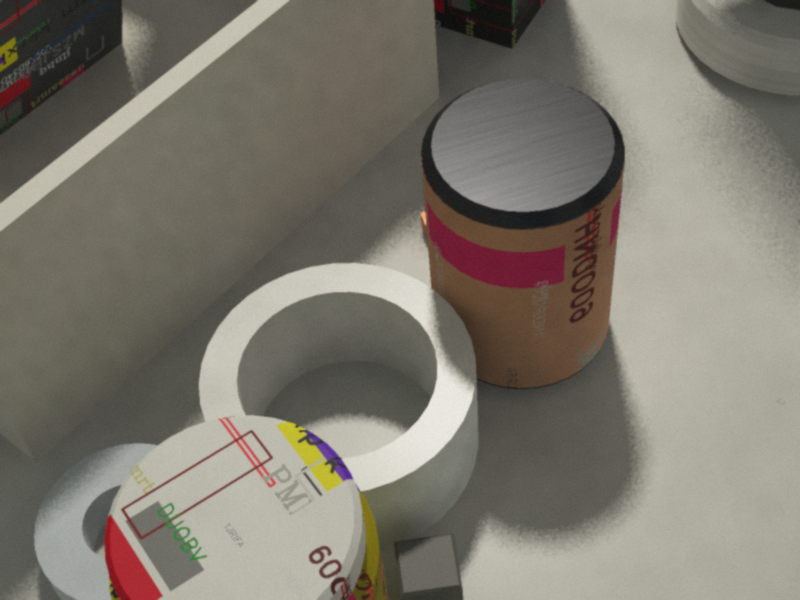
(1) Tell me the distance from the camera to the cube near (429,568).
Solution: Approx. 0.488 m.
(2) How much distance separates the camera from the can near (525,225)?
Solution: Approx. 0.471 m.
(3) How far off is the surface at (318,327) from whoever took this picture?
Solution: Approx. 0.550 m.
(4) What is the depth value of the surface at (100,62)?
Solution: Approx. 0.689 m.
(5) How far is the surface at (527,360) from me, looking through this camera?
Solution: Approx. 0.536 m.
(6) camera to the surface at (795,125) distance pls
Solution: Approx. 0.636 m.
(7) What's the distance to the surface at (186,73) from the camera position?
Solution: Approx. 0.510 m.
